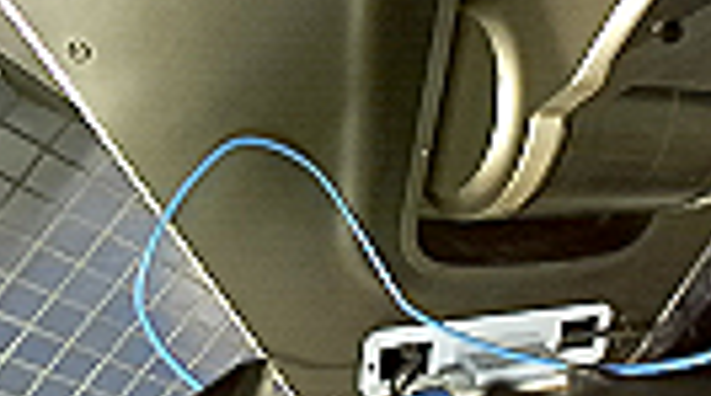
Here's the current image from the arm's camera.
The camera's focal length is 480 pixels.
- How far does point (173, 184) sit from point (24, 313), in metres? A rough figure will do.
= 0.47
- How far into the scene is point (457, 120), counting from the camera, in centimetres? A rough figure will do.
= 26
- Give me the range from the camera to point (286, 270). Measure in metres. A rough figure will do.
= 0.30
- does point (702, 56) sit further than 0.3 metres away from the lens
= No
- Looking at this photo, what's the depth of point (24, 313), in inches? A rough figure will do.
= 23
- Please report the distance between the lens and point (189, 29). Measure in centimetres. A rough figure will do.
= 24
